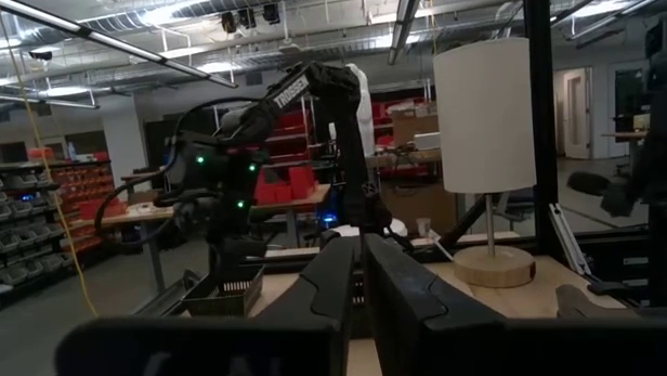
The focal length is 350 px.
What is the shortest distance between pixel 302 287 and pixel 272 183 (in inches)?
89.70

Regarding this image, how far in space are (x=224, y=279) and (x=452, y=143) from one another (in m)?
0.537

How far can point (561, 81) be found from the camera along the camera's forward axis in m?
4.928

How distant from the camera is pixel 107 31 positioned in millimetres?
3746

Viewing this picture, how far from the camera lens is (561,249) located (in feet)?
2.290

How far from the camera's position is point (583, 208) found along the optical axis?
346.9 centimetres

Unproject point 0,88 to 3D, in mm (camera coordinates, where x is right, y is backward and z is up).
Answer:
(-4167, -4337, 1245)

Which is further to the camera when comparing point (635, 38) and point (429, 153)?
point (635, 38)

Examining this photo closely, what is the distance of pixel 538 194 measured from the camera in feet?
2.356

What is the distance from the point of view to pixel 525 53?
1.903ft

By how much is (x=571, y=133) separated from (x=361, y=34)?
3.253 meters

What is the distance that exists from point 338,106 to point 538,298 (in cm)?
49.1

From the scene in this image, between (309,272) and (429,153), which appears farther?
(429,153)

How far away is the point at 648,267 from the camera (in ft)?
2.302

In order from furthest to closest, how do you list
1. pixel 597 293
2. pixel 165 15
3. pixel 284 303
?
pixel 165 15 → pixel 597 293 → pixel 284 303

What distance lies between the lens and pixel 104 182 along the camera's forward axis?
13.847 feet

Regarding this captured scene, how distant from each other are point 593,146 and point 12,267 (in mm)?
6863

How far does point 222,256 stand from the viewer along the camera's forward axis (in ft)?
1.731

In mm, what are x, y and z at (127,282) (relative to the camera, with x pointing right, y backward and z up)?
(-1863, -3119, -851)

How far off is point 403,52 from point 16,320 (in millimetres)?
4886

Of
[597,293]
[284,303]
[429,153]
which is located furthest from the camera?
[429,153]

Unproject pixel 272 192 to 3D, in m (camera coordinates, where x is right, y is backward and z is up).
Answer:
(-0.395, -2.258, -0.029)

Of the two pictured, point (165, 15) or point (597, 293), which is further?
point (165, 15)
